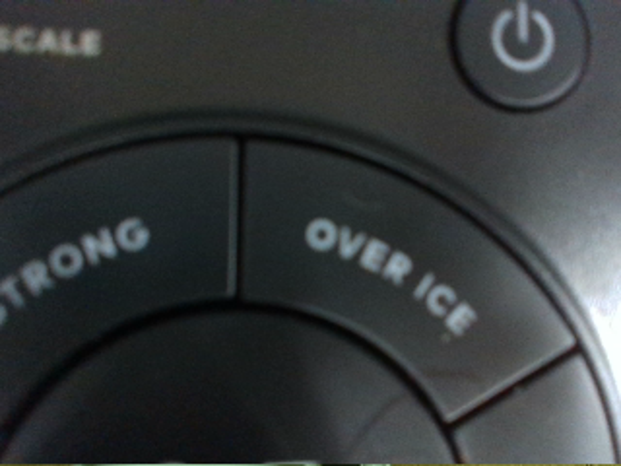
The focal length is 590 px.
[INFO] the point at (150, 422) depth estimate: 5 cm
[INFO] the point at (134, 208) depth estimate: 5 cm
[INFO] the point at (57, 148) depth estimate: 5 cm
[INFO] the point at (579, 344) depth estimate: 5 cm
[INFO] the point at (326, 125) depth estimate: 5 cm
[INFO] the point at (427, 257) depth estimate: 5 cm
